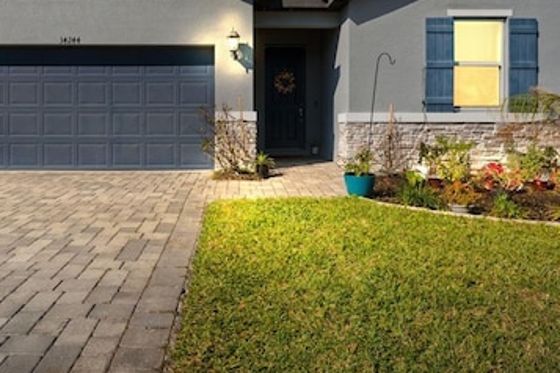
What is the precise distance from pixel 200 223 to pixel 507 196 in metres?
4.20

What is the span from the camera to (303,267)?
164 inches

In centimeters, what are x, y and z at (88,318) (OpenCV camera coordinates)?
(-126, 86, 316)

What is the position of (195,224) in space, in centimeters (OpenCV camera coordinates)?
(-103, 44, 575)

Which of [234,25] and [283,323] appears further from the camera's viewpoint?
[234,25]

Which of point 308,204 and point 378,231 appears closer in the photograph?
point 378,231

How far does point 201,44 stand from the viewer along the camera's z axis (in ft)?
32.9

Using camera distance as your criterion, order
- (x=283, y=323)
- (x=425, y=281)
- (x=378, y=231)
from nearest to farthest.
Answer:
1. (x=283, y=323)
2. (x=425, y=281)
3. (x=378, y=231)

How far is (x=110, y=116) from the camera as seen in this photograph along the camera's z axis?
1031 centimetres

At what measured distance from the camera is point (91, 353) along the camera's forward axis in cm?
271

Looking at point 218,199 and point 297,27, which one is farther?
point 297,27

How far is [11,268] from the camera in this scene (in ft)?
13.4

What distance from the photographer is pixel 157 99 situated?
33.9 feet

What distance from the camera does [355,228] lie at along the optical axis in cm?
554

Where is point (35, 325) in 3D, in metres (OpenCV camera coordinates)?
(-1.56, 0.87, 3.04)

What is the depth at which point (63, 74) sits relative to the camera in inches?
398

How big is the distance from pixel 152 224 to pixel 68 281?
1.94 m

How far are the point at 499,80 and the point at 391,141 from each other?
117 inches

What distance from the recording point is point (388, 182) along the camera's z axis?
8347 mm

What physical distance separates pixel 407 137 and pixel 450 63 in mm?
1859

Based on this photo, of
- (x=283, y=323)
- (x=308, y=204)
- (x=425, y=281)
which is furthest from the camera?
(x=308, y=204)

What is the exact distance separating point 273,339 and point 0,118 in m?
9.74

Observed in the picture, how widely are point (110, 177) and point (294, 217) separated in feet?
16.2
